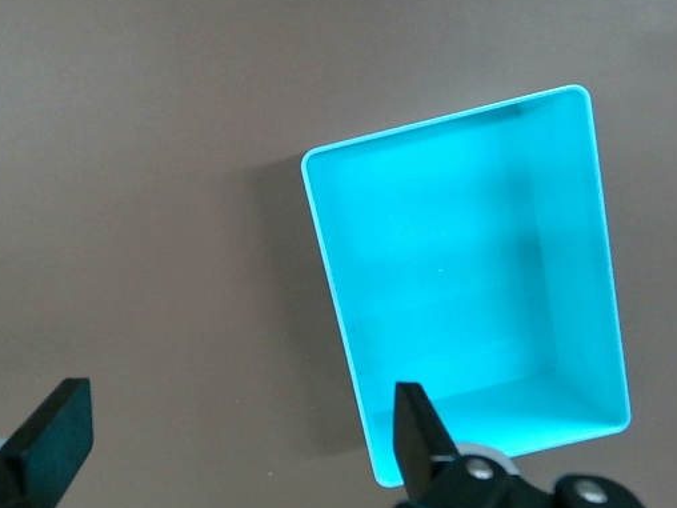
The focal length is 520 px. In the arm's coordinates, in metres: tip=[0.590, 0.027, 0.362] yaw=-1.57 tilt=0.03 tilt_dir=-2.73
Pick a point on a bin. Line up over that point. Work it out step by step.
Bin: pixel (465, 286)
Spot straight below the gripper: (262, 212)
Error right in the picture ≈ 0.212 m
Error up in the picture ≈ -0.083 m
Picture right, in the arm's axes = (cos(yaw), sin(yaw)) = (cos(-1.57), sin(-1.57)) = (0.001, -1.000)
Picture up, in the arm's axes = (-sin(yaw), cos(yaw)) = (1.000, 0.001)
Move = error right × picture right + error up × picture up = 0.212 × (0.001, -1.000) + (-0.083) × (1.000, 0.001) = (-0.083, -0.212) m
Goal = tip + move = (0.590, 0.027) + (-0.083, -0.212) = (0.507, -0.185) m
Length of the move = √((-0.083)² + (-0.212)²) = 0.228 m
Lined up to begin with (within 0.02 m)? 0.228 ≥ 0.02, so no
